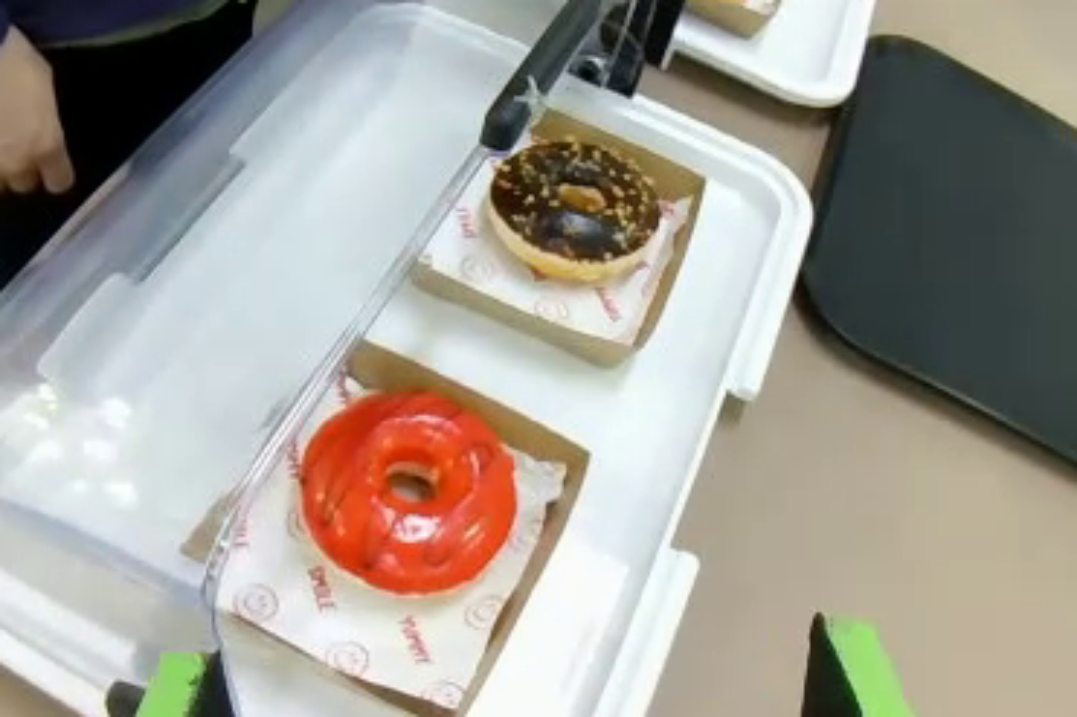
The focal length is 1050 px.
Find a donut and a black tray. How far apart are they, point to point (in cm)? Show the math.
Donut: at (410, 480), depth ≈ 44.5 cm
Black tray: at (976, 256), depth ≈ 63.3 cm
Difference across the image ≈ 38.5 cm
Depth difference = 63.3 − 44.5 = 18.8 cm
Distance = √(difference across the image² + depth difference²) = √(38.5² + 18.8²) = 42.8 cm
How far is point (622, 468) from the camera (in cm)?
49.2
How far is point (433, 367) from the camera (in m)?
0.512
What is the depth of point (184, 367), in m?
0.492
